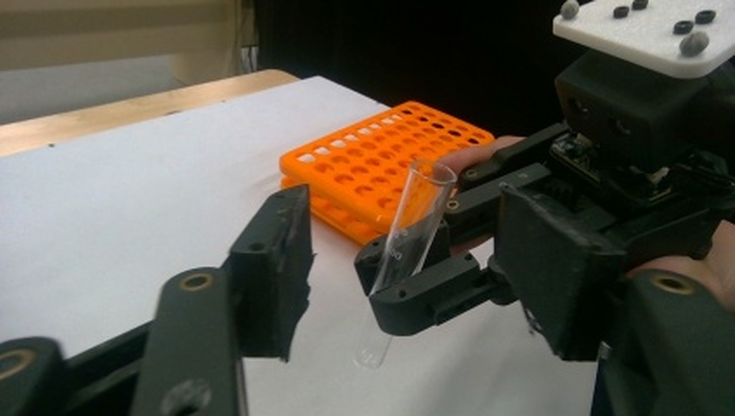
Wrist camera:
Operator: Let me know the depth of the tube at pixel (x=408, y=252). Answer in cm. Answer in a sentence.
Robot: In camera coordinates, the tube at pixel (x=408, y=252) has a depth of 12.6 cm.
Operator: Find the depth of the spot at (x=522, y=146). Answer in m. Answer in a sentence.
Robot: Looking through the camera, the spot at (x=522, y=146) is about 0.167 m away.
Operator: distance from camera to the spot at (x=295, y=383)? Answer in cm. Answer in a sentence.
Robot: The z-distance from the camera to the spot at (x=295, y=383) is 22.4 cm.
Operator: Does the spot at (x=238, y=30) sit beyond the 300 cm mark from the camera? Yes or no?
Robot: no
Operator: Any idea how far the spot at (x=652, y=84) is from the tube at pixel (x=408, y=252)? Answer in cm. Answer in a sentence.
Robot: The direct distance between the spot at (x=652, y=84) and the tube at pixel (x=408, y=252) works out to 9.4 cm.
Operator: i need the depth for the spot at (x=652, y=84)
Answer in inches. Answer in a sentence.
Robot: Relative to the camera, the spot at (x=652, y=84) sits at a depth of 4.7 in.
